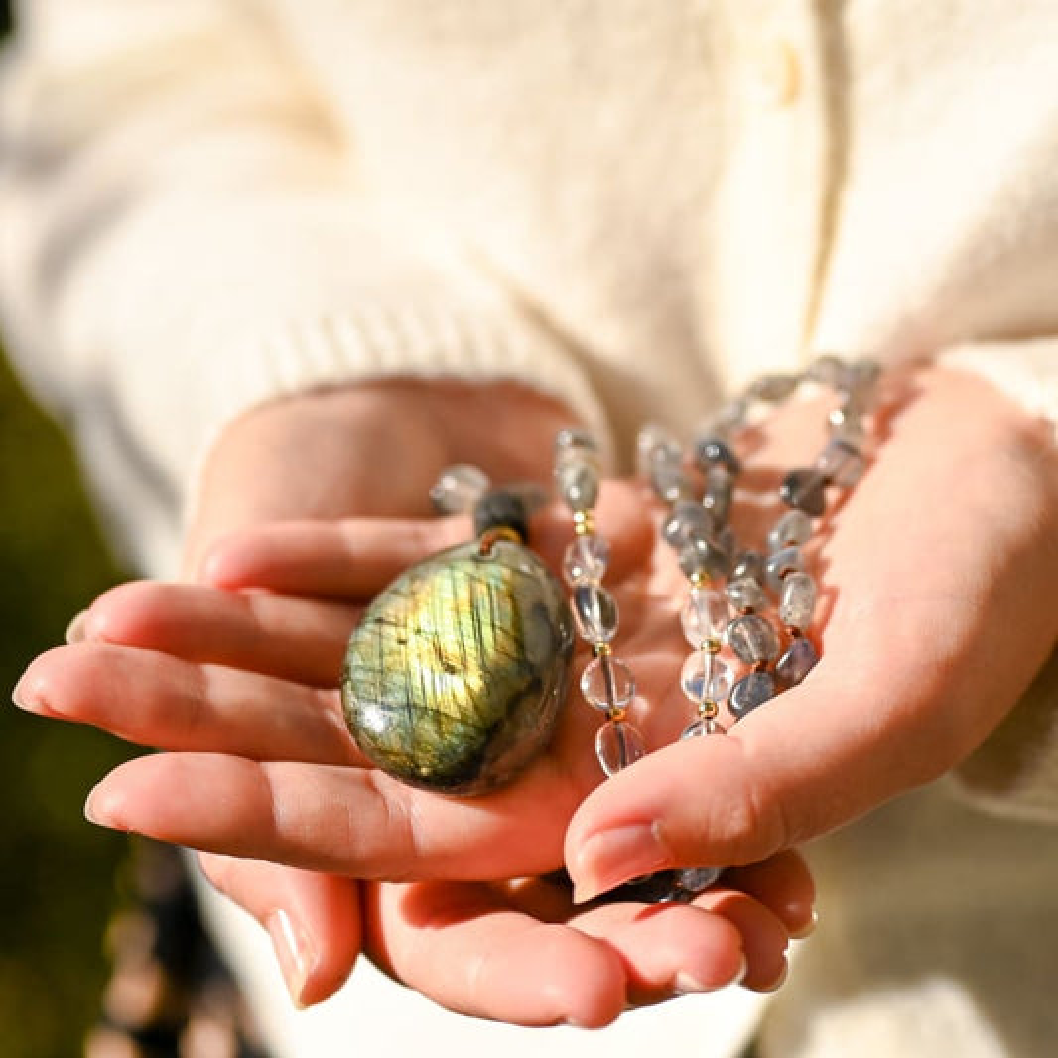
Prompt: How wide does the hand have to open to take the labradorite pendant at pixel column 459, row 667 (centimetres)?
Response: About 3.6cm across.

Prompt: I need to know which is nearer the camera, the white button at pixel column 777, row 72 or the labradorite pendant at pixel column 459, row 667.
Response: The labradorite pendant sits closer.

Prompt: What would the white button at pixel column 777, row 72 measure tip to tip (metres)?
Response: It's 0.014m long.

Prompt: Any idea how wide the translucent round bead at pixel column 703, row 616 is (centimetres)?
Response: Around 0.9cm across.

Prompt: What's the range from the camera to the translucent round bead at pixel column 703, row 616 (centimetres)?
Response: That's 32.8cm.

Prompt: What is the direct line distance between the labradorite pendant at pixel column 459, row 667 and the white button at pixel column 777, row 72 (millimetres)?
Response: Around 144mm.

